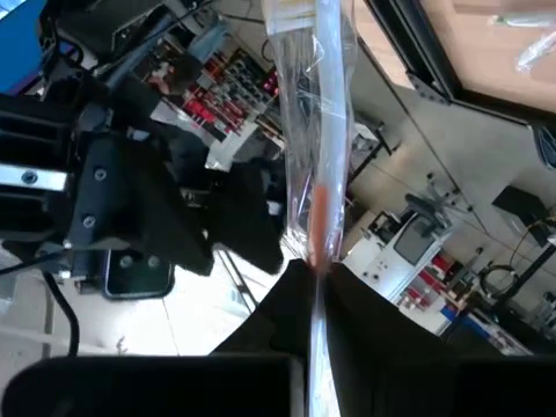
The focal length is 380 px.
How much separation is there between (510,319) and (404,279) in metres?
1.988

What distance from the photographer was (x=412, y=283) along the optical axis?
15.488 feet

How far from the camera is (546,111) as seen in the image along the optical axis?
0.435 meters

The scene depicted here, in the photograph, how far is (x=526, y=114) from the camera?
449 millimetres

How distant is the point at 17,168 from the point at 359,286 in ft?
0.514

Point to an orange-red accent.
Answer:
(319, 214)

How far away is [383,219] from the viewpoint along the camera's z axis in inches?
191.76

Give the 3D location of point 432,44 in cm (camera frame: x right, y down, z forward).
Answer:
(19.8, -21.0, 47.8)

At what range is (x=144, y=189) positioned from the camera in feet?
0.569

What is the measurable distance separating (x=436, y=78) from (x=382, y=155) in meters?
4.339

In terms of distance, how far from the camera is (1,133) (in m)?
0.160

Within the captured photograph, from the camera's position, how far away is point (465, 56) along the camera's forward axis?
0.462 meters

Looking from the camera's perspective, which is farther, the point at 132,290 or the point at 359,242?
the point at 359,242

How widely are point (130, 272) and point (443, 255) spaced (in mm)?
4858

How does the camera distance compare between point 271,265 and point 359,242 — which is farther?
point 359,242

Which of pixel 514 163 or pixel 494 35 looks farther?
pixel 514 163

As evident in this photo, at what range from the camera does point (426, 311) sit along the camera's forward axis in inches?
181.26

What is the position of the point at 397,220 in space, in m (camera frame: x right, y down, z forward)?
(1.537, 0.156, 4.794)
